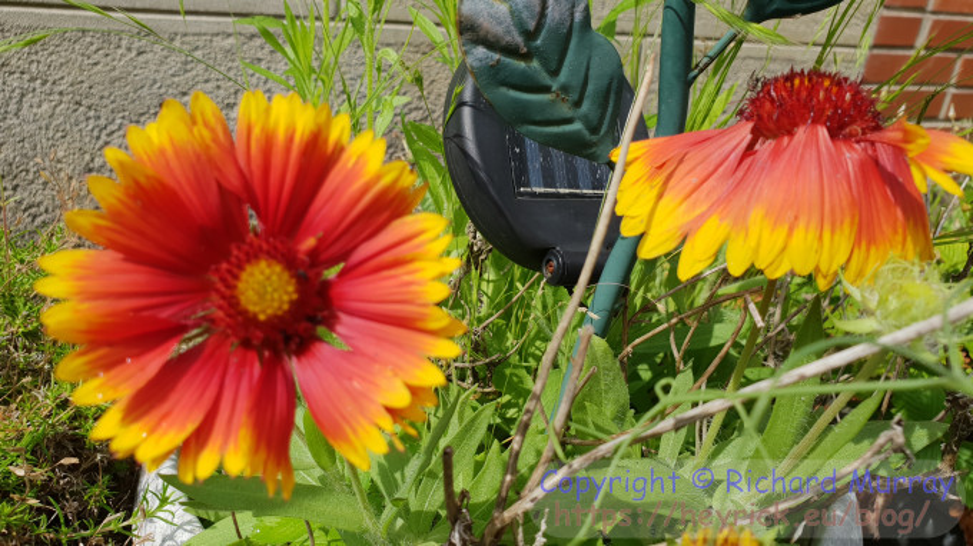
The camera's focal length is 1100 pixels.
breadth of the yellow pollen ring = 1.1 cm
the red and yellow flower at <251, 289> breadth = 7.7 cm
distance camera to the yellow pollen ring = 20.8 cm
